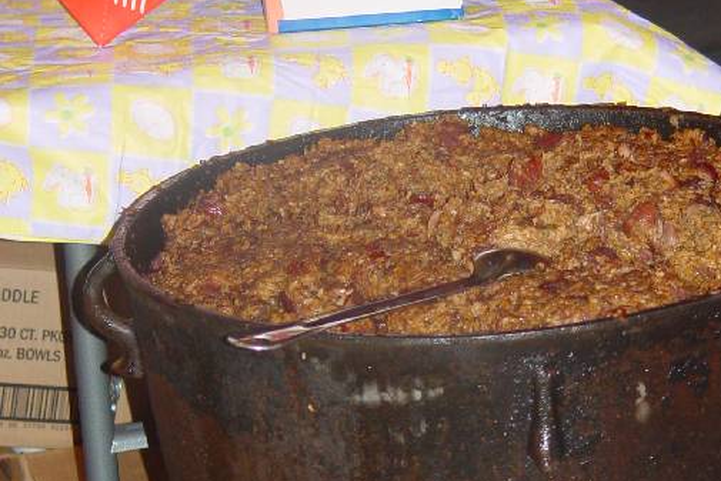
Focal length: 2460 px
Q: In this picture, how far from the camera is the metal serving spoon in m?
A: 1.80
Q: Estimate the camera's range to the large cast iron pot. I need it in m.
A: 1.70
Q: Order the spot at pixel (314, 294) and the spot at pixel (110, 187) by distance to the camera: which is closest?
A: spot at pixel (314, 294)
